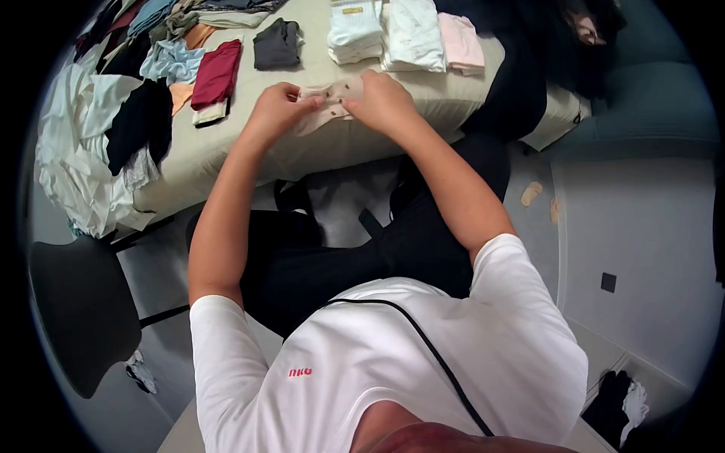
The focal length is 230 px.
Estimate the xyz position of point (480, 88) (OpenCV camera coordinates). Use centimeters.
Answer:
(22.0, -29.9, 39.8)

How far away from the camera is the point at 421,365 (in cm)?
20.5

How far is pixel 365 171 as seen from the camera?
132.6 cm

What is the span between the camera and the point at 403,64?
13.17 inches

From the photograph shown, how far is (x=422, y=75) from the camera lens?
1.240ft

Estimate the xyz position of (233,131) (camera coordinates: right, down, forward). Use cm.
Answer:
(-28.5, -19.0, 36.4)

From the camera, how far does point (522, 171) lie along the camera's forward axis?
966 millimetres

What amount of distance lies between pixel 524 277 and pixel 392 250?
239 millimetres

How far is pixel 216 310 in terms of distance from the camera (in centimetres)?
23.5

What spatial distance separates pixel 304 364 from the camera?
233mm

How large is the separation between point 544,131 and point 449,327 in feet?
2.303

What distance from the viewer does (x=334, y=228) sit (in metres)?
0.892

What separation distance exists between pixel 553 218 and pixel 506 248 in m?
1.026

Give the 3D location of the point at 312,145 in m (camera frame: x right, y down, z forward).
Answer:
(-0.135, -0.171, 0.447)

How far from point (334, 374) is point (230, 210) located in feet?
0.808

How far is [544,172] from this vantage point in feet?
3.096

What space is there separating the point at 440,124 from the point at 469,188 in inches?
9.21

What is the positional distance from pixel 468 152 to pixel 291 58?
1.283 ft
